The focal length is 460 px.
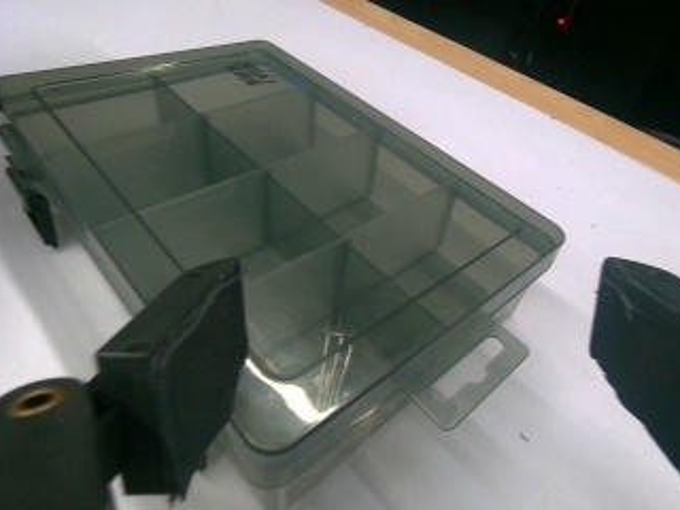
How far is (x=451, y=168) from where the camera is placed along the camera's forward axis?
0.195 m

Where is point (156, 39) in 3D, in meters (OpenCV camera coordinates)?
(-0.139, -0.164, 0.361)

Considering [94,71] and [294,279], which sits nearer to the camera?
[294,279]

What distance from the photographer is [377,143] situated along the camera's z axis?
219mm

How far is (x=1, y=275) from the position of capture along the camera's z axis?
0.628 ft

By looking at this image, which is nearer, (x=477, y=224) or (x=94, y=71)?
(x=477, y=224)

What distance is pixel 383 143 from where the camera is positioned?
218mm

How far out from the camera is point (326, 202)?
8.78 inches

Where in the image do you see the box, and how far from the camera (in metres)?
(279, 213), 0.191 metres

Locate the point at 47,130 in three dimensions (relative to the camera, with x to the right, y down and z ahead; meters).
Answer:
(-0.107, -0.046, 0.178)

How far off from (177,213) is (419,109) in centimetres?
21.1

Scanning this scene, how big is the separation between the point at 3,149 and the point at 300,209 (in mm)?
176

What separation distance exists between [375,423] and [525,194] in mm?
175

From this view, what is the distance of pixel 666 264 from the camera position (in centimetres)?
22.9

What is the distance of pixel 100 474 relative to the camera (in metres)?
0.048

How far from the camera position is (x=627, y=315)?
0.260ft

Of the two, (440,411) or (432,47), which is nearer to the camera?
(440,411)

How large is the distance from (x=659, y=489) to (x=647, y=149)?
300 mm
